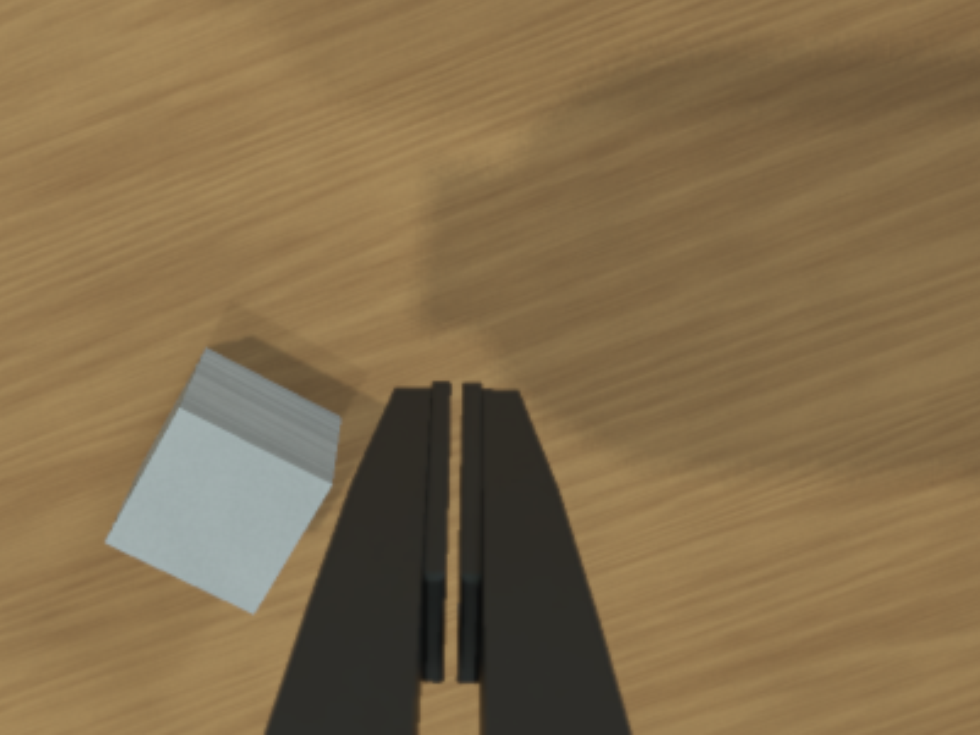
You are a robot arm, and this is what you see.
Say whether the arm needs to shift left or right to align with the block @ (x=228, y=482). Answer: It's left for the block @ (x=228, y=482).
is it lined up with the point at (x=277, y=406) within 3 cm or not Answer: no
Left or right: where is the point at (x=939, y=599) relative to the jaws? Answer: Right, no doubt.
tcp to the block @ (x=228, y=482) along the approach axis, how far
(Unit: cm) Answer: 4.7 cm ahead.
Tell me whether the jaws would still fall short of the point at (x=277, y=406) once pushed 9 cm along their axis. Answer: no
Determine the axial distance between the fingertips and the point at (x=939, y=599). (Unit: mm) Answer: That'd be 68 mm.
